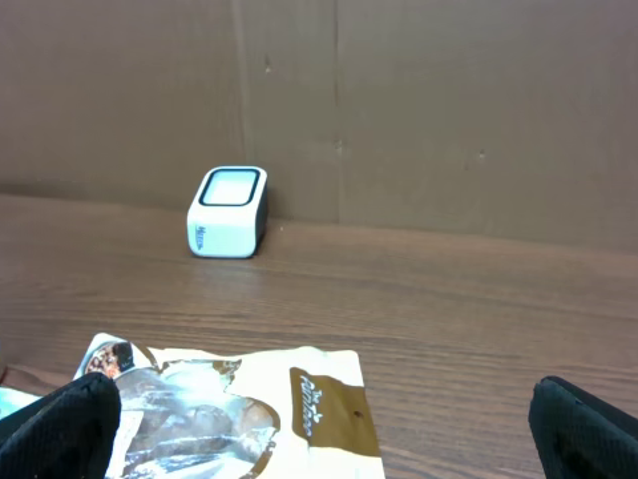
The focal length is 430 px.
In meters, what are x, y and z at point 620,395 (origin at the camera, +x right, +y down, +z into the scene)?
(0.235, 0.122, 0.330)

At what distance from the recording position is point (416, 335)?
0.406 meters

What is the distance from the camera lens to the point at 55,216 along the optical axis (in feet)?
2.362

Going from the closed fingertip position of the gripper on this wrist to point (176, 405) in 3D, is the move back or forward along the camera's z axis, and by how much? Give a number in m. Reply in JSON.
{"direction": "forward", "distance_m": 0.210}

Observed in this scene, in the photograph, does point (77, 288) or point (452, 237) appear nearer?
point (77, 288)

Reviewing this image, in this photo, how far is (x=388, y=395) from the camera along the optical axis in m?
0.340

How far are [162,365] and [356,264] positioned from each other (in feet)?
0.871

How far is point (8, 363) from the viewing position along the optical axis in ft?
1.270

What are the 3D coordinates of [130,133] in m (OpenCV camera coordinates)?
(-0.307, -0.173, 0.708)

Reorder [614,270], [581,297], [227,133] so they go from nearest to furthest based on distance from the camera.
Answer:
[581,297], [614,270], [227,133]

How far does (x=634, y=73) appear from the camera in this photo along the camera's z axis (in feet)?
1.541

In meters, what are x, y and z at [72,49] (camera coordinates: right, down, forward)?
(-0.386, -0.297, 0.676)

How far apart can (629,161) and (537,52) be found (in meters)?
0.173

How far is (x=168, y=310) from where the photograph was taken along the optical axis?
1.496ft

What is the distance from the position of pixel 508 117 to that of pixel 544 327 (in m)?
0.264

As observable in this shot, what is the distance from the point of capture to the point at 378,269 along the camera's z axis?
52.4 centimetres

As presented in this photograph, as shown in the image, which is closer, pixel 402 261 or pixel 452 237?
pixel 402 261

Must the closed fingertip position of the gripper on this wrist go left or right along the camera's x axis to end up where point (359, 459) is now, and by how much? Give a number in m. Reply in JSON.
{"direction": "right", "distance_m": 0.025}

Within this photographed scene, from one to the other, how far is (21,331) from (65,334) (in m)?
0.048

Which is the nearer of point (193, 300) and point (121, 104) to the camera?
point (193, 300)

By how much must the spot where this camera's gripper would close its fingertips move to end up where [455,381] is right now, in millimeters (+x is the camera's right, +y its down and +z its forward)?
(110, 82, 256)

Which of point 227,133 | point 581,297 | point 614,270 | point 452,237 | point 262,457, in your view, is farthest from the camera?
point 227,133

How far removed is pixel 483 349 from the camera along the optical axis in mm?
385

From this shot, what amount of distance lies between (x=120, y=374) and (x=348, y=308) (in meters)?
0.221

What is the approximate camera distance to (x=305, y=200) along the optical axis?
0.660m

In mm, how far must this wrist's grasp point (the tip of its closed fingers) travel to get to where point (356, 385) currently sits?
270

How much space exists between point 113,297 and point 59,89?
0.439 metres
